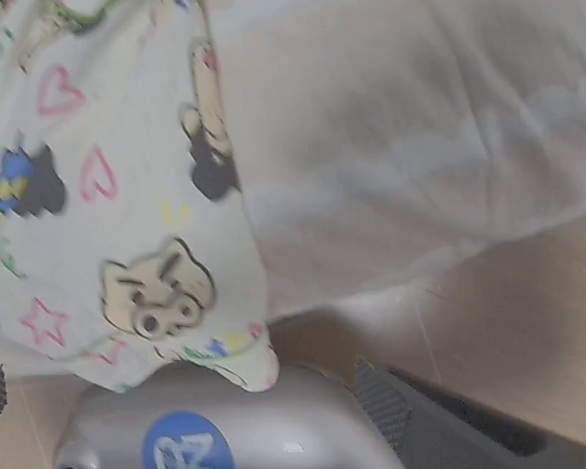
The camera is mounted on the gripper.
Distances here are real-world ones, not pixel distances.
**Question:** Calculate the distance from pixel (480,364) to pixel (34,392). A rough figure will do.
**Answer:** approx. 83 cm

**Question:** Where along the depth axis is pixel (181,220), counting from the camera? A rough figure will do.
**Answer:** approx. 14 cm

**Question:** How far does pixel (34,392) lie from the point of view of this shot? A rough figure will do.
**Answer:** approx. 65 cm

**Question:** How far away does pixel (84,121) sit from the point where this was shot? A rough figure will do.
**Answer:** approx. 13 cm

